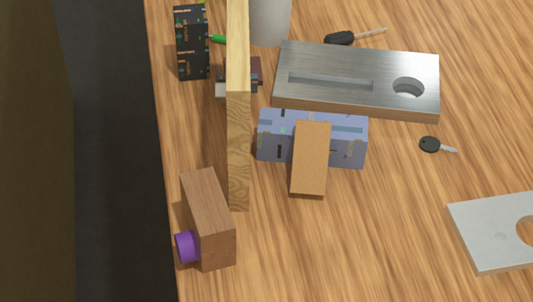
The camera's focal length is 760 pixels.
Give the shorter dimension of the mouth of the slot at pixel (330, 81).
2.3 cm
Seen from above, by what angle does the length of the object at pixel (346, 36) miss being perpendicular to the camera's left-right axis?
67 degrees
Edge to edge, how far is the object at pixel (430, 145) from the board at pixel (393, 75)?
2.5 cm
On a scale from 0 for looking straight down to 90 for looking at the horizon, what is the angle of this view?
43 degrees
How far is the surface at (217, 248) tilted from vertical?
0 degrees
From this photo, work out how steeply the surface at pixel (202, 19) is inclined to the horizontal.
1 degree
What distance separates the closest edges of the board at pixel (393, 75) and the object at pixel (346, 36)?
0.6 cm
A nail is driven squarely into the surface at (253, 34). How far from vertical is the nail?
88 degrees
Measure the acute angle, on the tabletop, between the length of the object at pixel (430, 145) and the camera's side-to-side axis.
0 degrees
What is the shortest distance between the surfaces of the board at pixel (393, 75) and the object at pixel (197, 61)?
8.9 cm
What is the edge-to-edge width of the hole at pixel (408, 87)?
4.3 cm
